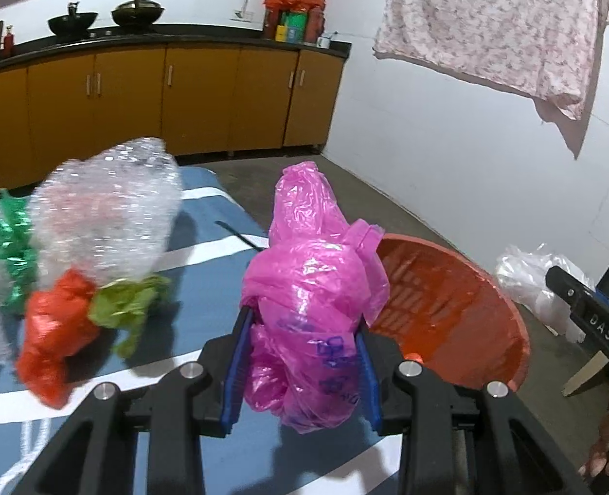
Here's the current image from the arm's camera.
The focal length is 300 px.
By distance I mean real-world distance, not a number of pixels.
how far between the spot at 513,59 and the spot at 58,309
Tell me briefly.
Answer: Approximately 159.6 centimetres.
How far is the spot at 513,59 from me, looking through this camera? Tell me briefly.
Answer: Roughly 88.6 centimetres.
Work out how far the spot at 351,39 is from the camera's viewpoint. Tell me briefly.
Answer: 164.2 centimetres, roughly.
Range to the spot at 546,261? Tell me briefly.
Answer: About 18.6 centimetres from the camera.
